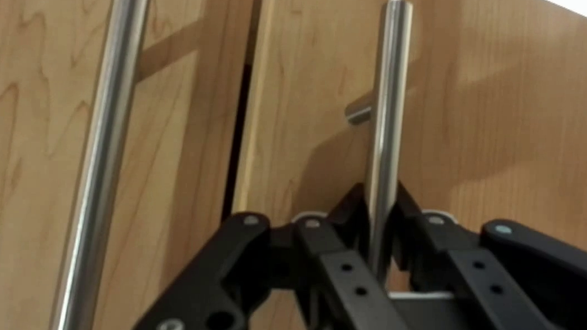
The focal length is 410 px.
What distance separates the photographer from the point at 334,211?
0.456 ft

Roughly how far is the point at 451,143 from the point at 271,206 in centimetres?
10.1

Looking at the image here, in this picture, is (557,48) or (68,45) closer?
(68,45)

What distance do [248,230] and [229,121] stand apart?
0.247ft

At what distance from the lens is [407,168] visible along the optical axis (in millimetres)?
200

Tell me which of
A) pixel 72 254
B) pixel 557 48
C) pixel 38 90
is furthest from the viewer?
pixel 557 48

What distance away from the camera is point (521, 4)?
22.7 centimetres

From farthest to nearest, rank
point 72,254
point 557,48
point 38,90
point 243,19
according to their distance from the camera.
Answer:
point 557,48
point 243,19
point 38,90
point 72,254

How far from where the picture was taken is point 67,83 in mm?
163

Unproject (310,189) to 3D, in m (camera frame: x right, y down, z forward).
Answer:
(0.008, 0.011, 0.183)

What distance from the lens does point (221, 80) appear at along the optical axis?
18.3cm

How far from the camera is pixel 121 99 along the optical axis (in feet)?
0.467

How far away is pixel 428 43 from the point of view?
0.208 m

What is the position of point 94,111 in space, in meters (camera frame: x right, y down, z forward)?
(-0.068, -0.018, 0.141)

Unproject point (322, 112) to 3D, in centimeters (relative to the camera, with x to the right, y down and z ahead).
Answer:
(1.3, -2.4, 18.8)

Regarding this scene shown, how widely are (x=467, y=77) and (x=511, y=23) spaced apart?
4.5 centimetres

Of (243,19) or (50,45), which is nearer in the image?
(50,45)

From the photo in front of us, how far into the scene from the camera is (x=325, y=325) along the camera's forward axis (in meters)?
0.088

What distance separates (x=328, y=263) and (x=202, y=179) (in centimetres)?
9.2

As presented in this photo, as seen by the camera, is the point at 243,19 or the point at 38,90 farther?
the point at 243,19

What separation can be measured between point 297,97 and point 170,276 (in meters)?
0.095

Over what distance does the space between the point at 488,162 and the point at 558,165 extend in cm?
4.9

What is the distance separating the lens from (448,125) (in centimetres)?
20.9
